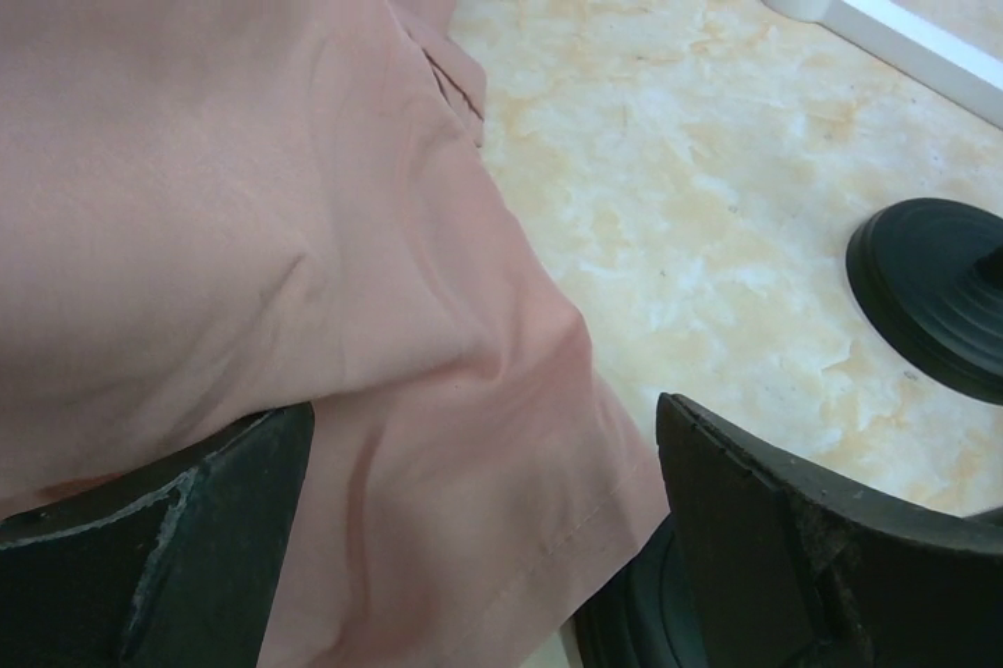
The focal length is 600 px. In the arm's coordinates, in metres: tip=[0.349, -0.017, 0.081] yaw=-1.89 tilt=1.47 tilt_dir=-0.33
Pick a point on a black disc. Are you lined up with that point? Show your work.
Black disc: at (973, 333)
Spot straight below the gripper: (468, 474)
Offset right in the picture ~ 0.220 m
Offset up in the picture ~ 0.078 m
Picture right, in the arm's axes = (cos(yaw), sin(yaw)) = (cos(-1.89), sin(-1.89)) = (-0.314, -0.949)
Picture up, in the arm's axes = (-sin(yaw), cos(yaw)) = (0.949, -0.314)
Move = offset right * picture right + offset up * picture up = 0.220 * (-0.314, -0.949) + 0.078 * (0.949, -0.314) = (0.005, -0.233) m
Target = tip + move = (0.349, -0.017) + (0.005, -0.233) = (0.354, -0.250) m
Length of the move = sqrt(0.005**2 + (-0.233)**2) = 0.233 m
Lined up (within 0.02 m)? 0.233 >= 0.02, so no
